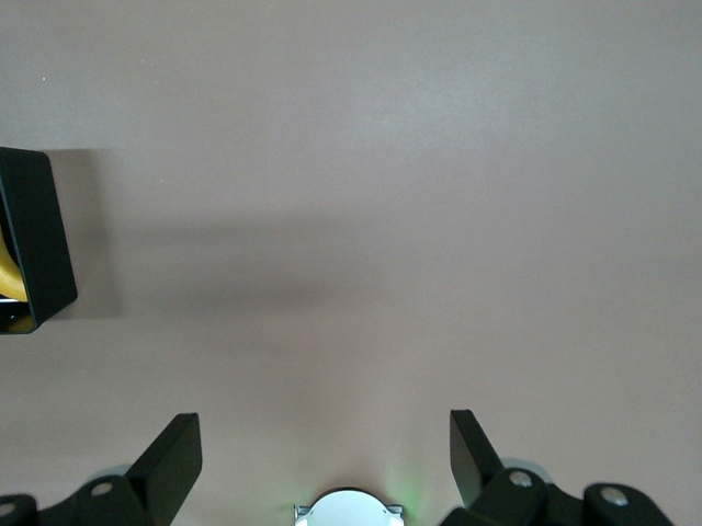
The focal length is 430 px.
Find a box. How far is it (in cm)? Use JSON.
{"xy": [38, 235], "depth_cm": 55.8}
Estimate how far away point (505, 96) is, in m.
0.561
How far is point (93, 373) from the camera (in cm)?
67.7
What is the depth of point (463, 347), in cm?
65.2
